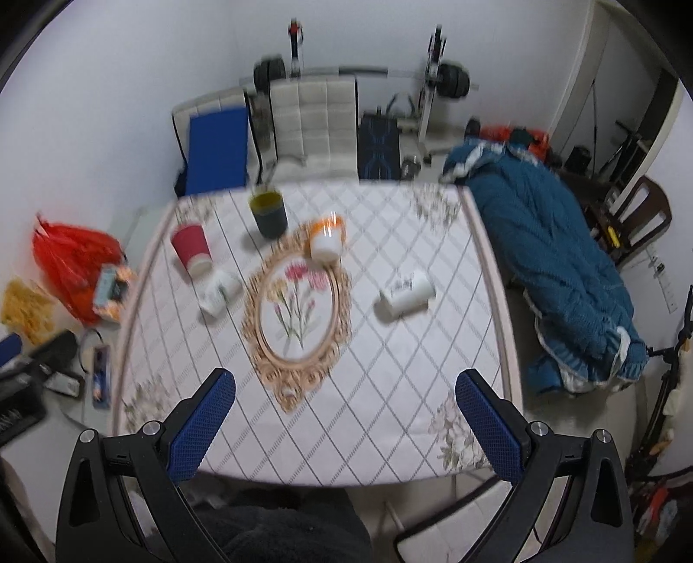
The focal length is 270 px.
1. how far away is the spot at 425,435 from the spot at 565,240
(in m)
1.314
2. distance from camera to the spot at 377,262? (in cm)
57.4
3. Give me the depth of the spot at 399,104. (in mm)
1851
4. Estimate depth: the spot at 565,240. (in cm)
103.1
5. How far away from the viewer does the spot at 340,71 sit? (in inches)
55.3
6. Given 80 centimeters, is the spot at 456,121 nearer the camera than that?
no
